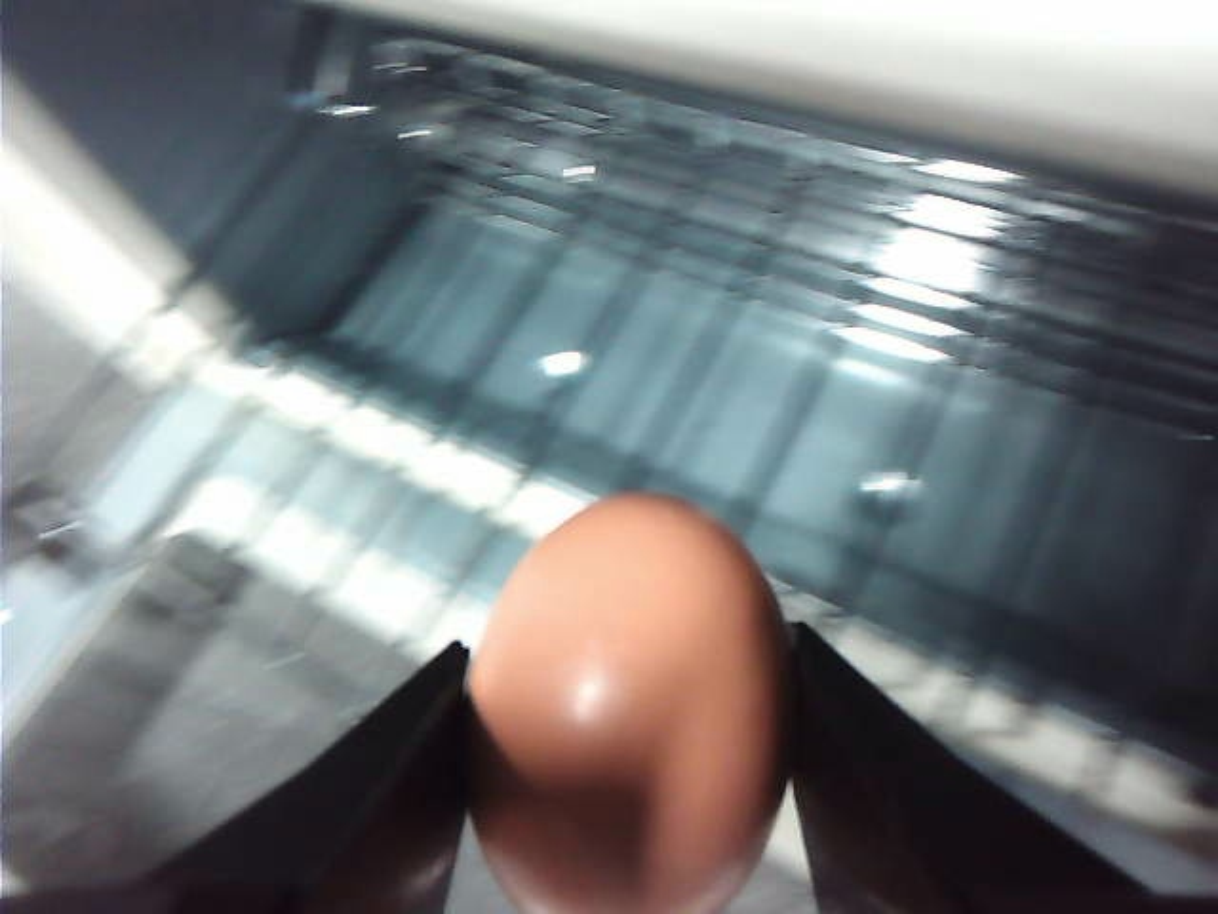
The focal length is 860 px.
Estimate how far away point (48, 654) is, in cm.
27.1
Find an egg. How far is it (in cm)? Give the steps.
Pixel: (628, 676)
Endpoints: (472, 703), (786, 703)
Apparent size = 786 - 472 = 314 px
Physical size ~ 3.7 cm
Distance = focal length * physical size / apparent size = 860 * 3.7 / 314 = 10.1 cm
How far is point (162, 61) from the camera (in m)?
0.21
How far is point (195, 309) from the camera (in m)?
0.24
